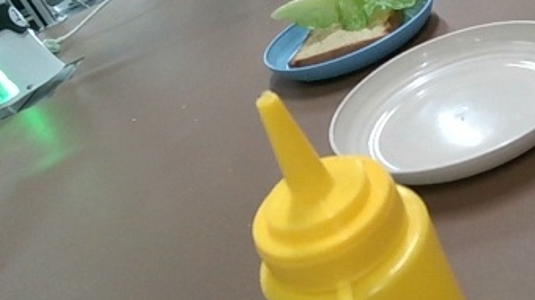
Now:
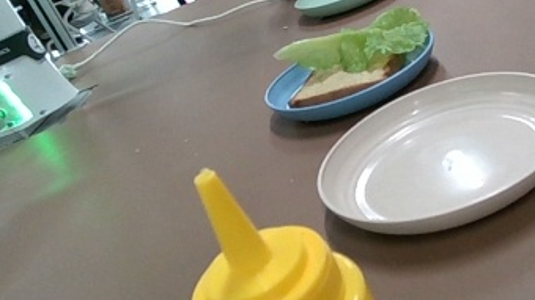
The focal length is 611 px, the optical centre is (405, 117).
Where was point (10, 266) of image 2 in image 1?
[14, 239]
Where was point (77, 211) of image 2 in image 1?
[78, 181]
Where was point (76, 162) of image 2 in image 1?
[70, 134]
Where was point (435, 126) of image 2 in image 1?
[443, 78]
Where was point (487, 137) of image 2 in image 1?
[498, 86]
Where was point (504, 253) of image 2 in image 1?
[527, 197]
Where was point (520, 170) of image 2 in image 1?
out of view
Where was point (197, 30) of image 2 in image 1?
out of view
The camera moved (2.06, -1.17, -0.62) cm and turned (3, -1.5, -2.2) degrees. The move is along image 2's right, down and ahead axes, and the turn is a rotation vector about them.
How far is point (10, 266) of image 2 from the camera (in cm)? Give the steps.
In image 1: (14, 239)
Lens distortion: too large to triangulate
Depth ≈ 57.5 cm
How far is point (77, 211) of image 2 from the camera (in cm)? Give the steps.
In image 1: (78, 181)
Lens distortion: small
With the camera's turn undone = (78, 181) rotated by (-3, 1.5, 2.2) degrees = (94, 200)
Disparity in x = 94 - 77 = 17 px
Pixels from centre = 94 - 405 = -311 px
Depth = (focal length × move right - pixels from centre × move ahead) / disparity = (611 × 2.06 - (-311) × (-0.62)) / 17 = (1258.66 - 192.82) / 17 = 1065.84 / 17 = 62.7 cm
